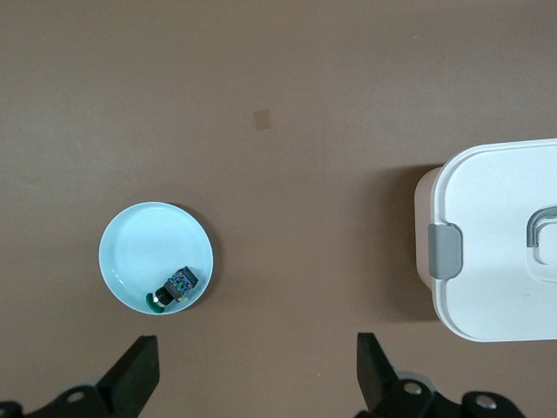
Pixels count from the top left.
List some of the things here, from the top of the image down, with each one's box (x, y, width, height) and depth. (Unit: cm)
1. white storage box: [415, 139, 142, 202], 38.8 cm
2. light blue plate: [99, 202, 114, 112], 55.2 cm

